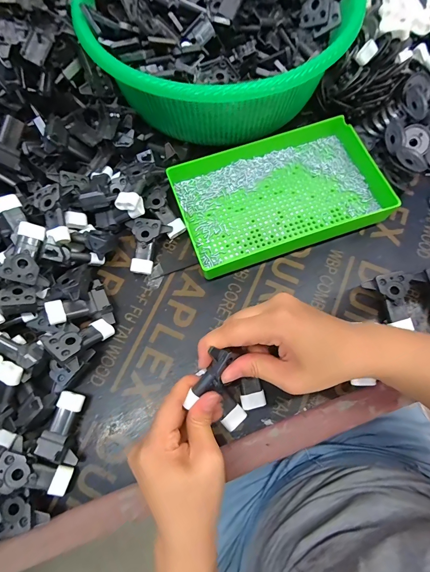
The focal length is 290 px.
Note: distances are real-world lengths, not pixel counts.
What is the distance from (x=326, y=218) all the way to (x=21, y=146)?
392mm

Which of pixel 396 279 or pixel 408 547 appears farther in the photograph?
pixel 396 279

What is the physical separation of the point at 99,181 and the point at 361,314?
1.180ft

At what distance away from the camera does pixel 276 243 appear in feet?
1.182

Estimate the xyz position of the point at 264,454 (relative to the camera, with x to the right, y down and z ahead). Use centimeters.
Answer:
(5.0, 17.0, 28.3)

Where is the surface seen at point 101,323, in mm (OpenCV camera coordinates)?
(-128, 44, 330)

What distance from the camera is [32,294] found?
315mm

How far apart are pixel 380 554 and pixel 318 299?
23.7cm

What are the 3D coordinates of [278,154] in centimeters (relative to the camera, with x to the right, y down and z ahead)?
(8.5, -17.4, 40.3)

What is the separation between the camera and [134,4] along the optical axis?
13.10 inches

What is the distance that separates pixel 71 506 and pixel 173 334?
0.650 feet

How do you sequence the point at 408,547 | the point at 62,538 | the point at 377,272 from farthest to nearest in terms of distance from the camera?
1. the point at 377,272
2. the point at 62,538
3. the point at 408,547

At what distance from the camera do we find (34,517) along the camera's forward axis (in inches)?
10.15

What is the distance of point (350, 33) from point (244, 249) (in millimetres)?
246

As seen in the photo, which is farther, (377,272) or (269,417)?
(377,272)

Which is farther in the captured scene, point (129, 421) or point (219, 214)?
point (219, 214)

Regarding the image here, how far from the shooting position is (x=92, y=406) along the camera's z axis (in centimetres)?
31.2

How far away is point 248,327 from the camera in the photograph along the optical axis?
0.703ft

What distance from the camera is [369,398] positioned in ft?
0.972

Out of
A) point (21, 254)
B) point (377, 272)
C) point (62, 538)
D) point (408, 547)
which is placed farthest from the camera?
point (377, 272)

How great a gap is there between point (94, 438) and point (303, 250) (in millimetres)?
323

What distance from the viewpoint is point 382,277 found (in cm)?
32.9

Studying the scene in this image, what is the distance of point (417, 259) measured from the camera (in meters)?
0.366
